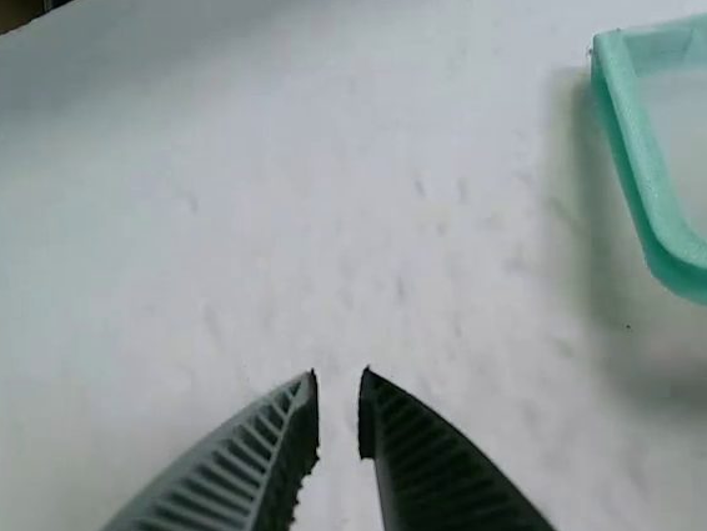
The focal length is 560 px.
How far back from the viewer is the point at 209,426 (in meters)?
0.22

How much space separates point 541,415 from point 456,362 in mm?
34

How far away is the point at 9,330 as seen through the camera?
26.5cm

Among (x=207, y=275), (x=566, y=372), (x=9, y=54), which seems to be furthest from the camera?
(x=9, y=54)

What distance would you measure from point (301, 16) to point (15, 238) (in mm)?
185

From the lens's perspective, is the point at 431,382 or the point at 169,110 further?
the point at 169,110

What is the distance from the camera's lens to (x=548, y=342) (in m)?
0.20

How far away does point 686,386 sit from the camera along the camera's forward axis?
0.620 feet

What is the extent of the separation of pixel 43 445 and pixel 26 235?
0.11 m

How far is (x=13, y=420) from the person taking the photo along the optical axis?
0.24 meters

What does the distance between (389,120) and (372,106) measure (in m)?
0.01

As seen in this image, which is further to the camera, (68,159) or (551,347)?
(68,159)

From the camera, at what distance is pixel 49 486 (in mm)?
229

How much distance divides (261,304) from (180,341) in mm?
39

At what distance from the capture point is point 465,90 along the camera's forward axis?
0.847 feet

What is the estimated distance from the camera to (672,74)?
9.33 inches

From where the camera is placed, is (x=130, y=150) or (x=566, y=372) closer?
(x=566, y=372)

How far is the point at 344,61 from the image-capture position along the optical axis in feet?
0.92

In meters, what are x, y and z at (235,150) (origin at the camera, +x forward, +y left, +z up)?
(0.276, 0.057, 0.056)

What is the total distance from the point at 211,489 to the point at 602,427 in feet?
0.48

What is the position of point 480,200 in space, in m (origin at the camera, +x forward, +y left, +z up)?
(0.235, -0.052, 0.027)

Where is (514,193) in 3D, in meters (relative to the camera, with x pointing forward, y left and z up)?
(0.232, -0.066, 0.030)

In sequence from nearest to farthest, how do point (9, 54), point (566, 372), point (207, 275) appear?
point (566, 372) < point (207, 275) < point (9, 54)
